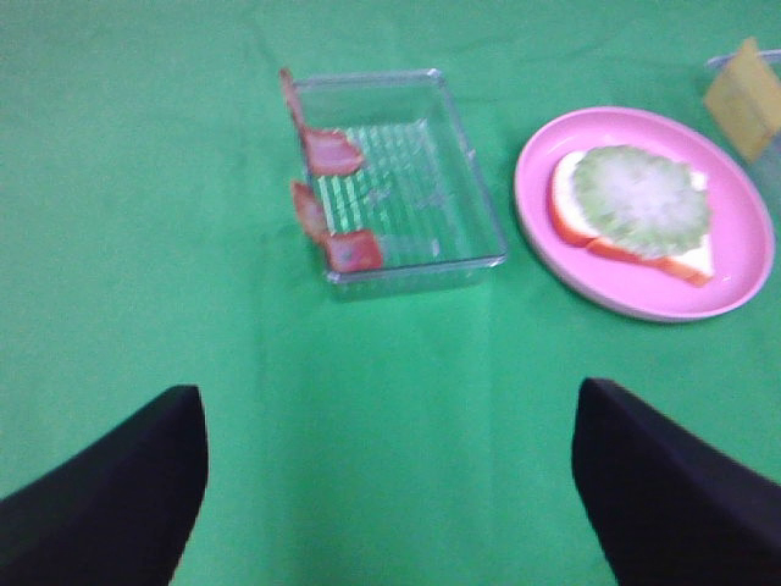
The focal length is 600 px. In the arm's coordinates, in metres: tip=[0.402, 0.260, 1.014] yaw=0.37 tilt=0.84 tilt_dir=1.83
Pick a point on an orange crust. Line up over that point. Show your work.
Orange crust: at (601, 247)
Where the gripper would land: (318, 525)
Offset right in the image ≈ 0.213 m
Offset up in the image ≈ 0.205 m
Image right, in the arm's axes = (cos(yaw), sin(yaw)) = (cos(0.37), sin(0.37)) = (0.932, 0.362)
Image up, in the arm's axes = (-sin(yaw), cos(yaw)) = (-0.362, 0.932)
Move = offset right × image right + offset up × image up = 0.213 × (0.932, 0.362) + 0.205 × (-0.362, 0.932) = (0.124, 0.268) m
Target = tip + move = (0.402, 0.260) + (0.124, 0.268) = (0.526, 0.528) m
Distance to move = √(0.124² + 0.268²) = 0.295 m
Lined up before the move (within 0.02 m)? 0.295 ≥ 0.02, so no
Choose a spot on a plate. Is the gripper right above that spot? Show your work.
Plate: at (638, 292)
Where the gripper would land: (318, 525)
Offset right in the image ≈ 0.243 m
Offset up in the image ≈ 0.172 m
Image right, in the arm's axes = (cos(yaw), sin(yaw)) = (cos(0.37), sin(0.37)) = (0.932, 0.362)
Image up, in the arm's axes = (-sin(yaw), cos(yaw)) = (-0.362, 0.932)
Move = offset right × image right + offset up × image up = 0.243 × (0.932, 0.362) + 0.172 × (-0.362, 0.932) = (0.164, 0.248) m
Target = tip + move = (0.402, 0.260) + (0.164, 0.248) = (0.566, 0.508) m
Distance to move = √(0.164² + 0.248²) = 0.297 m
Lined up (within 0.02 m)? 0.297 ≥ 0.02, so no
